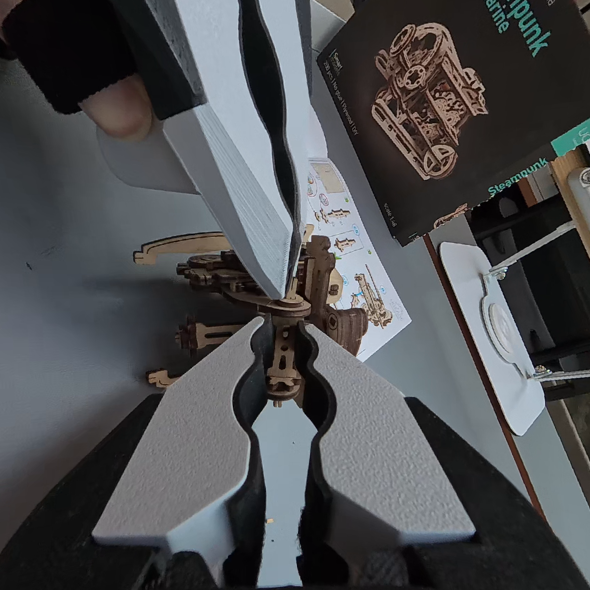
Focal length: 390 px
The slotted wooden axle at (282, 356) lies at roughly 5.7 inches from the camera.
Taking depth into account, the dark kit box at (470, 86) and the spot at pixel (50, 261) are 12.3 inches apart.
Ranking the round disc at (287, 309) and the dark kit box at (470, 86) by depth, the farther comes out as the dark kit box.
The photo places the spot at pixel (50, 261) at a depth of 5.9 inches.
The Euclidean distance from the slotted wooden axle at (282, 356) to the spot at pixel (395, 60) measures 12.2 inches.
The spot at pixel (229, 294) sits 5.7 inches from the camera.
